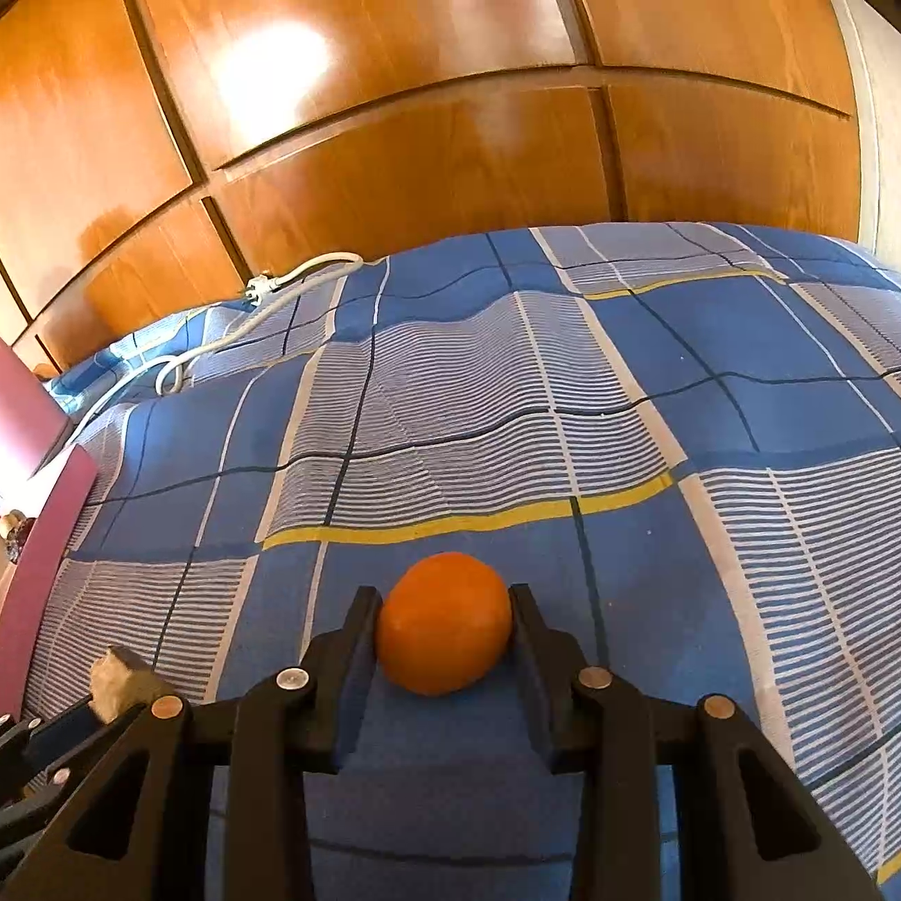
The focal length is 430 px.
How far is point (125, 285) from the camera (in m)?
0.368
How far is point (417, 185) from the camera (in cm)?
32.6
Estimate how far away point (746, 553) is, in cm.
10.6
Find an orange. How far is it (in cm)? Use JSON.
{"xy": [444, 624], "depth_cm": 9.9}
